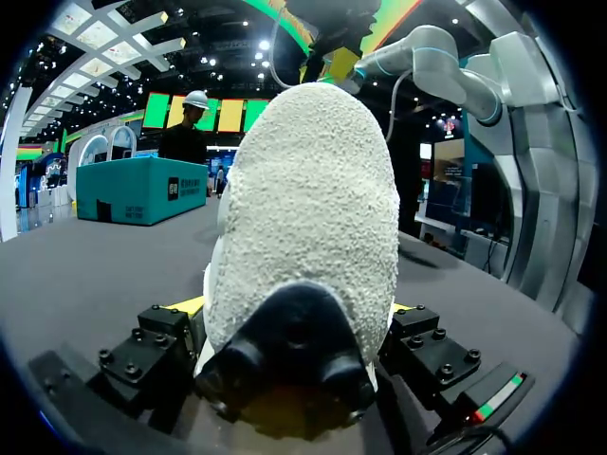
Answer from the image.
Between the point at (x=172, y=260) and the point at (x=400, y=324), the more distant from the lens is the point at (x=172, y=260).
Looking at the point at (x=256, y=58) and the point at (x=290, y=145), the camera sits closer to the point at (x=290, y=145).
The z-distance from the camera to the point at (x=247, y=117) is 506.9 cm.
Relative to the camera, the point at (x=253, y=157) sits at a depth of 6.1 cm.
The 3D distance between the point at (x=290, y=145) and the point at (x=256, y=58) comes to 594.0 cm.
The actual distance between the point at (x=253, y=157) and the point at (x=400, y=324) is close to 8.2 cm.
